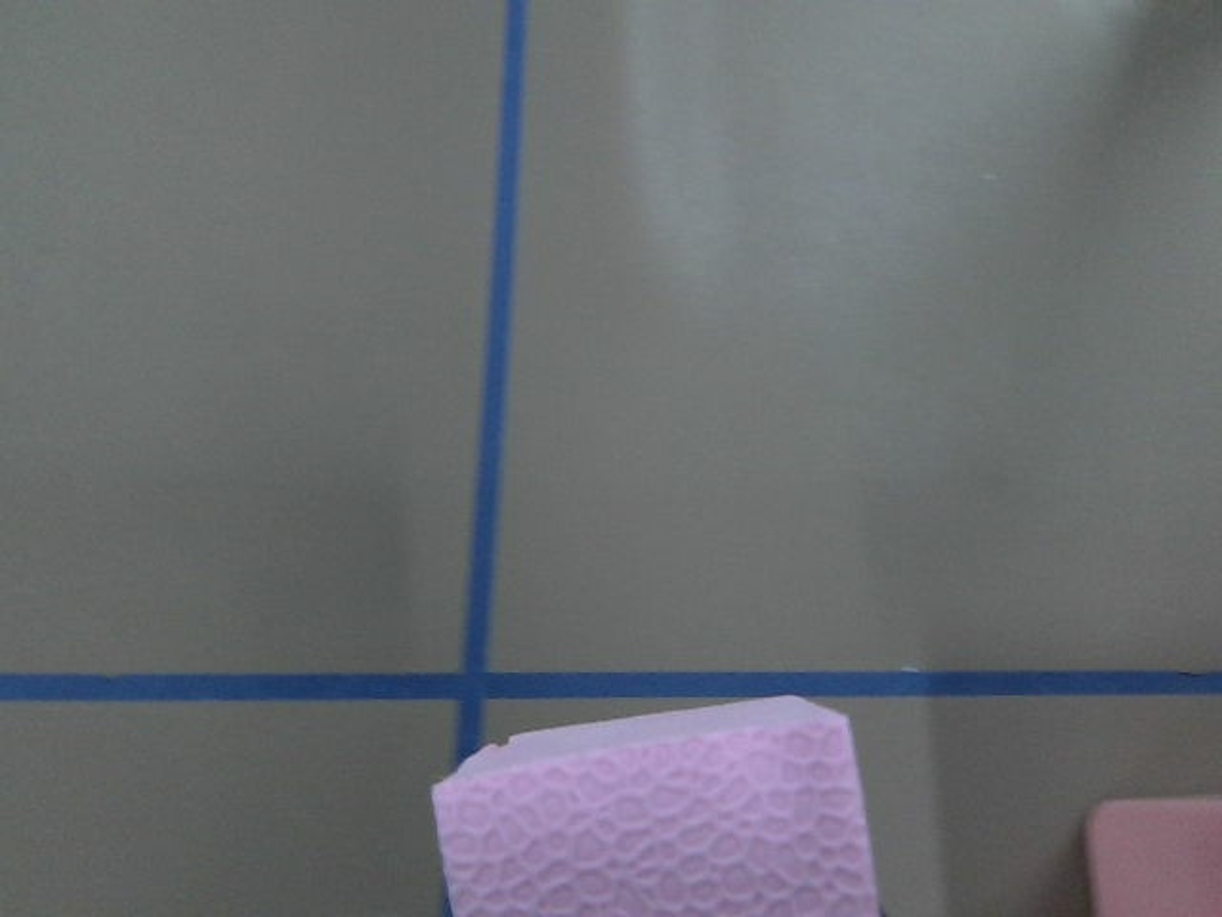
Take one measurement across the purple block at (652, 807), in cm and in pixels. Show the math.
Actual size ≈ 8.1 cm
Edges: (434, 807), (862, 807)
Apparent size = 862 - 434 = 428 px
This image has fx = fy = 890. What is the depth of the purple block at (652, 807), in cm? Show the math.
Depth = focal length * actual size / apparent size = 890 * 8.1 / 428 = 16.8 cm
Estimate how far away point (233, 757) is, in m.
0.327
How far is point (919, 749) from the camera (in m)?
0.356
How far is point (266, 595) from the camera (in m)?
0.344
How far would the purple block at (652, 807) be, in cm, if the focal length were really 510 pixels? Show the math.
Depth = focal length * actual size / apparent size = 510 * 8.1 / 428 = 9.7 cm
